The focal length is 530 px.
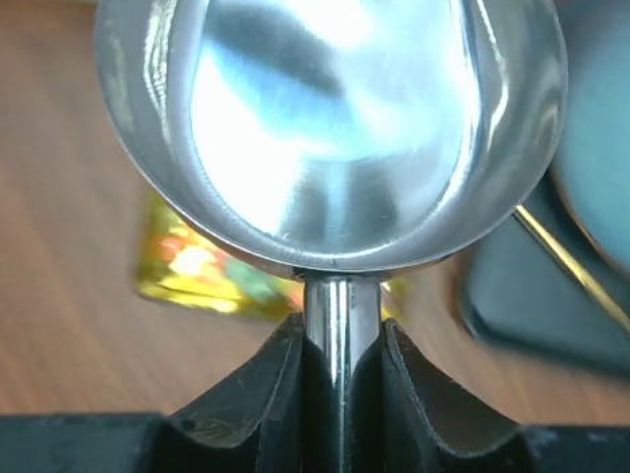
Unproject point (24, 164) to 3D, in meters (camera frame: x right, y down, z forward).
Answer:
(-0.193, -0.047, 0.365)

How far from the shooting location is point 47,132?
364mm

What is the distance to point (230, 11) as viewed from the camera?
0.133 meters

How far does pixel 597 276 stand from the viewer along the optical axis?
0.370 metres

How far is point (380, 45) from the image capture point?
131mm

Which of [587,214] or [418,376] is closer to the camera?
[418,376]

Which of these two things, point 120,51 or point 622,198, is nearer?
point 120,51

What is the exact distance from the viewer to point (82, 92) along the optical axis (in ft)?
1.191

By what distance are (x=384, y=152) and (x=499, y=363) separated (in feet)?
1.000

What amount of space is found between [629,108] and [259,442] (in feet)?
1.279

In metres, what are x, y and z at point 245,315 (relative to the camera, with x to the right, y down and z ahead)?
(-0.046, 0.053, 0.356)

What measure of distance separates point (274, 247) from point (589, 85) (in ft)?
1.055

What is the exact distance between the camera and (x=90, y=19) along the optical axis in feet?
1.182

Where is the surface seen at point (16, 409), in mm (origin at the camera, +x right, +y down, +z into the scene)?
(-208, 121, 374)

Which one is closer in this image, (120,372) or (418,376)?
(418,376)

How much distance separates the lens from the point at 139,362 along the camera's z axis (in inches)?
14.74

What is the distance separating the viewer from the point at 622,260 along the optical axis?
14.02 inches

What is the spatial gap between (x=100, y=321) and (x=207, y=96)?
28.8cm

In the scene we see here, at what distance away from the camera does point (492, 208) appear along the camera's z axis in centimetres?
12.3

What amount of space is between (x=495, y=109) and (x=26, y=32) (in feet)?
1.121

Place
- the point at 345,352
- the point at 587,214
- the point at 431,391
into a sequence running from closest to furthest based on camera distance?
the point at 431,391 < the point at 345,352 < the point at 587,214

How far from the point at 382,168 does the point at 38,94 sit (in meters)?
0.318

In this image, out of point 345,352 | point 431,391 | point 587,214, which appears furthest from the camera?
point 587,214
